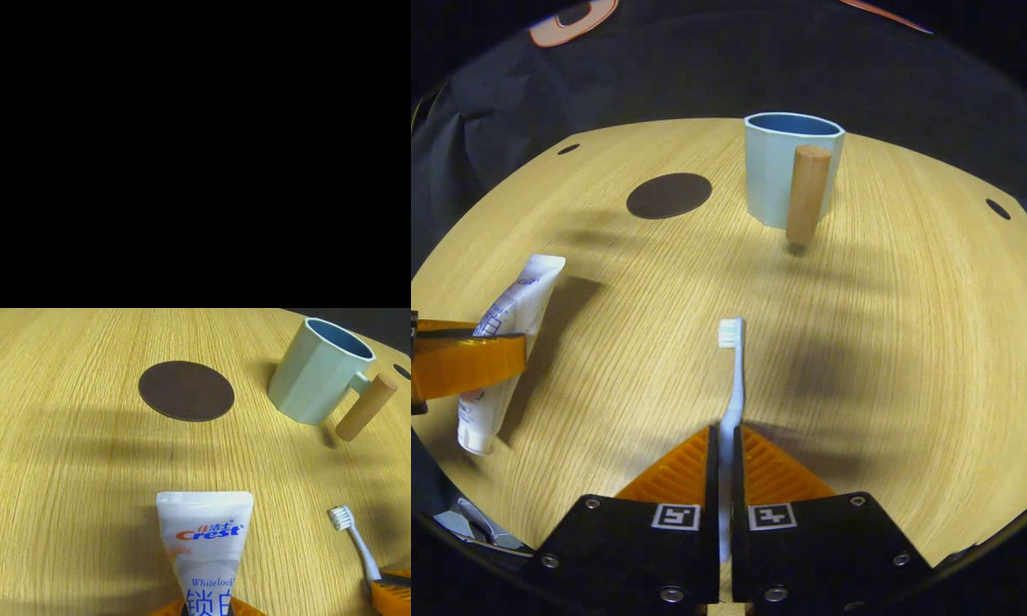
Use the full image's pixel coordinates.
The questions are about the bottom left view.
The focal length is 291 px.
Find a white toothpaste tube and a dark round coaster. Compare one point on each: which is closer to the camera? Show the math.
White toothpaste tube: pixel (205, 545), depth: about 12.8 cm
Dark round coaster: pixel (186, 390), depth: about 26.4 cm
Comparison: 12.8 < 26.4
Answer: white toothpaste tube
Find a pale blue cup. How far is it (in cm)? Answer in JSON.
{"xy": [317, 370], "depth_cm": 22.9}
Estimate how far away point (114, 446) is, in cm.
21.5
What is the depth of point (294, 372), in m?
0.245
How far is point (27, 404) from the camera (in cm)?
21.5
